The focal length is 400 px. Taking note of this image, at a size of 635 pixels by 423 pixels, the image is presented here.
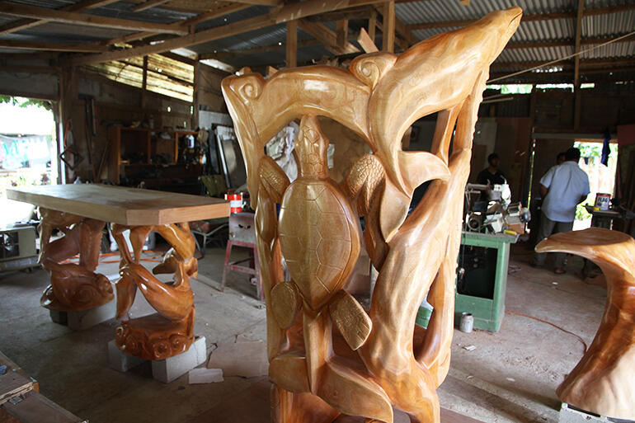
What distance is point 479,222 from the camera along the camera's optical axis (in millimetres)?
3268

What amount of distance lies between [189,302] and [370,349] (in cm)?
186

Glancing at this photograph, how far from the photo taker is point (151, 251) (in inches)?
224

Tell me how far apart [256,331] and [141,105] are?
612 cm

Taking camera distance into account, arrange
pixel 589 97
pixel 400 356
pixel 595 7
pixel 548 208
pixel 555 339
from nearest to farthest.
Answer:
pixel 400 356, pixel 555 339, pixel 595 7, pixel 548 208, pixel 589 97

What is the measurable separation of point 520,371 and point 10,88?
7.24 meters

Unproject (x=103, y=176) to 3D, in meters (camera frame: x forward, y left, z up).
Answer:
(7.11, 3.80, 0.61)

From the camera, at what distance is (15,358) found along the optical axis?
273 cm

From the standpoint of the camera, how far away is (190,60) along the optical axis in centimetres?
743

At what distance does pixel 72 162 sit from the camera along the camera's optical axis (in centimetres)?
664

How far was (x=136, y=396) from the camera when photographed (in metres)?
2.35

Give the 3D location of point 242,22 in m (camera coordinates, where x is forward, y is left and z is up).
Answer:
(4.12, 0.77, 1.94)

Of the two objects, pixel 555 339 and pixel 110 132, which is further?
pixel 110 132

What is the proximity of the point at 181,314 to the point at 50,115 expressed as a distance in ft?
25.5

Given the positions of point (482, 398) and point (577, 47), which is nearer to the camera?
point (482, 398)

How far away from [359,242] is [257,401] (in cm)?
84

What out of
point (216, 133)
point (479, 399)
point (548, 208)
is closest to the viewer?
point (479, 399)

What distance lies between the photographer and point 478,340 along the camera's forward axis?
316 cm

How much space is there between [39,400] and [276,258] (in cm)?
91

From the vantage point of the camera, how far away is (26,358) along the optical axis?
9.02 feet

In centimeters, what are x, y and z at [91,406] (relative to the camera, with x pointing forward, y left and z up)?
(223, 126, -109)

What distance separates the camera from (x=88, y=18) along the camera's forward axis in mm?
3812

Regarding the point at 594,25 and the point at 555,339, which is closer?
the point at 555,339
